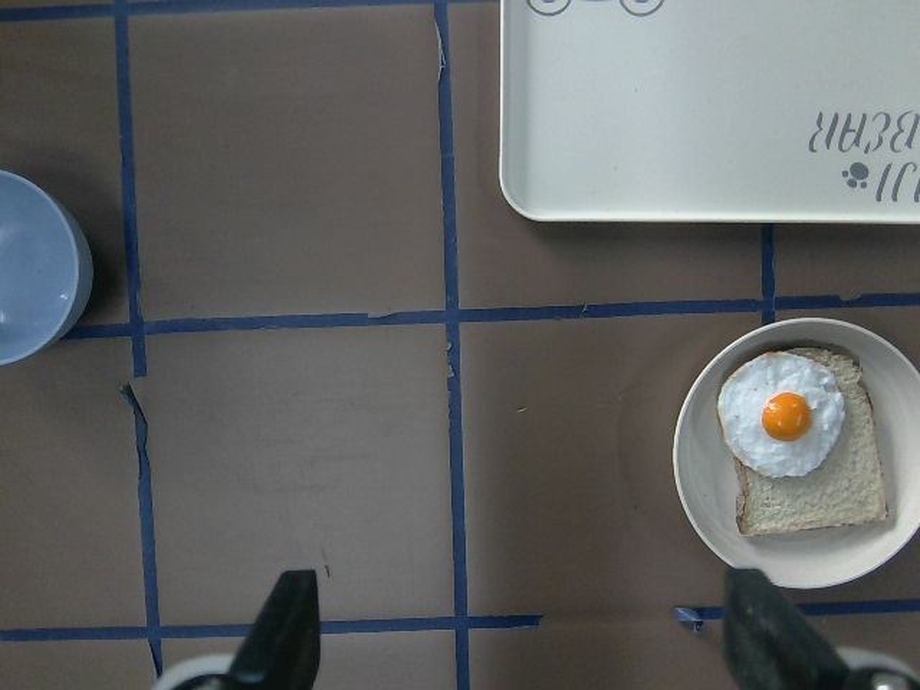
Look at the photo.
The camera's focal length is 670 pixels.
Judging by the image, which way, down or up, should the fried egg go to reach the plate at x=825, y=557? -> Down.
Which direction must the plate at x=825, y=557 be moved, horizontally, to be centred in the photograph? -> Left.
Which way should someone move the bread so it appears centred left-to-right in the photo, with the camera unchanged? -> Left.
